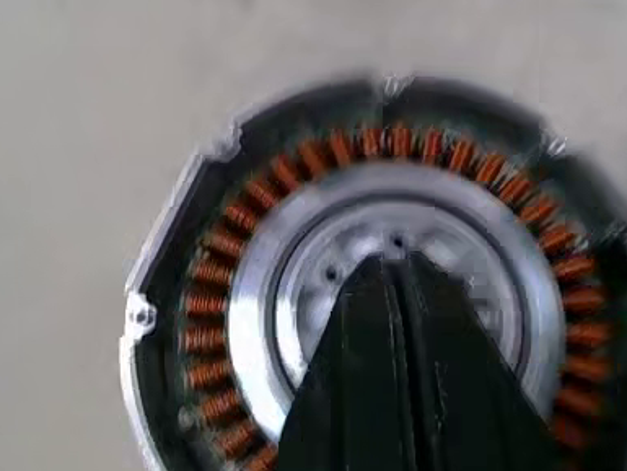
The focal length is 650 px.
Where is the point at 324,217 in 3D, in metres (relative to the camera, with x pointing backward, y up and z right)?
(-0.114, 0.003, 0.002)

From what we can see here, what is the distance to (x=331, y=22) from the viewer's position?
151mm

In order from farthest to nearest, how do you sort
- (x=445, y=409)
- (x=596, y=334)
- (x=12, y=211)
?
(x=12, y=211) > (x=596, y=334) > (x=445, y=409)

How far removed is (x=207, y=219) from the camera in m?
0.114

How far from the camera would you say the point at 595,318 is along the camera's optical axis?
10.8 cm

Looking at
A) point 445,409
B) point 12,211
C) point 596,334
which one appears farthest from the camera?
point 12,211

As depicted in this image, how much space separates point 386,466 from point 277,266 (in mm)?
53

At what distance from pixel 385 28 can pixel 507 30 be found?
0.096 feet

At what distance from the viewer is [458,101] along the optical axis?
119 mm

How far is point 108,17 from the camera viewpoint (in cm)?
15.0

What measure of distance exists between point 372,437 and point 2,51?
129 mm

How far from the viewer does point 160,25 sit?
0.491 feet

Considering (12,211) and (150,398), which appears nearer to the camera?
(150,398)

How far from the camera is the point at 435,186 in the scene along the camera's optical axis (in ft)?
0.377

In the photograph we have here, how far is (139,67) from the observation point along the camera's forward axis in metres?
0.146

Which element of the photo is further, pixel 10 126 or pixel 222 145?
pixel 10 126

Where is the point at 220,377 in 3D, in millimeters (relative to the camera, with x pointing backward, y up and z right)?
(-108, -23, -15)

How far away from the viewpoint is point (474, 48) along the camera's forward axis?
0.148 meters

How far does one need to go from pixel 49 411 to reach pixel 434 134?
8.8 cm

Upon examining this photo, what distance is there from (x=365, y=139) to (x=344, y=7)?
0.050 metres

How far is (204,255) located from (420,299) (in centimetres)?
4.5

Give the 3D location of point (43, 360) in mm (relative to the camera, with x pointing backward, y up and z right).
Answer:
(-126, -24, -51)

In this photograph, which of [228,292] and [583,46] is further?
[583,46]
